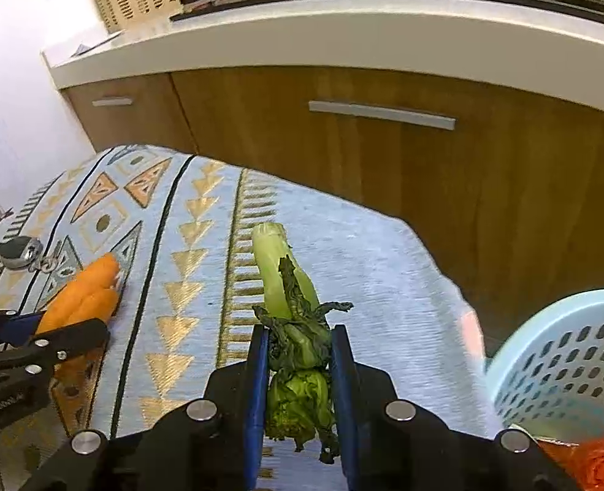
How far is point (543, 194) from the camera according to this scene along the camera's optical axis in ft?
0.925

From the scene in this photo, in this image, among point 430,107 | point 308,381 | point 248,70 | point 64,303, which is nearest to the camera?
point 308,381

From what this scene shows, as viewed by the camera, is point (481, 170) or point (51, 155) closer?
point (481, 170)

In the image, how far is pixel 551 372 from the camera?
0.889 ft

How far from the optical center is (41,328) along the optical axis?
0.177 meters

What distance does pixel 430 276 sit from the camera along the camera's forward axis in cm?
21.3

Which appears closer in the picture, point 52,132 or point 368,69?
point 368,69

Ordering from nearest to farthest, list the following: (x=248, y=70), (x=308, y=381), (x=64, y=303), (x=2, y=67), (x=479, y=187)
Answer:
(x=308, y=381) < (x=64, y=303) < (x=479, y=187) < (x=248, y=70) < (x=2, y=67)

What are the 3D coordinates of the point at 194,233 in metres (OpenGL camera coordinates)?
(-0.077, 0.008, -0.262)

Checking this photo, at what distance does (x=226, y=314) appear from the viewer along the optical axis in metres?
0.214

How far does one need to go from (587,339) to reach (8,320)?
16.52 inches

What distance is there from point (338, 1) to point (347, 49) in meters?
0.069

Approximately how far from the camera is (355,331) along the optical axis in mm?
192

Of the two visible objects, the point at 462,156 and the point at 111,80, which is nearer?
the point at 462,156

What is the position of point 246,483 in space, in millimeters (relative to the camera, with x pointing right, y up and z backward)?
(-11, -47, -63)

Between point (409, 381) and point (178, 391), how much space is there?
11.7 centimetres

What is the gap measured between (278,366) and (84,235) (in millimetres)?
262

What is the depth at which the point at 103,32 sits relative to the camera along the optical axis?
2.144ft

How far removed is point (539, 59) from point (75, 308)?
33.6 centimetres

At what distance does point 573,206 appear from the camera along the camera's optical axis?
269mm

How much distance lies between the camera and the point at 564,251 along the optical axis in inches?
11.94

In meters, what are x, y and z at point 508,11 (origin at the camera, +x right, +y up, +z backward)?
(0.157, 0.179, -0.216)

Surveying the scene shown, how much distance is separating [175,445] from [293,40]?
32.8 centimetres
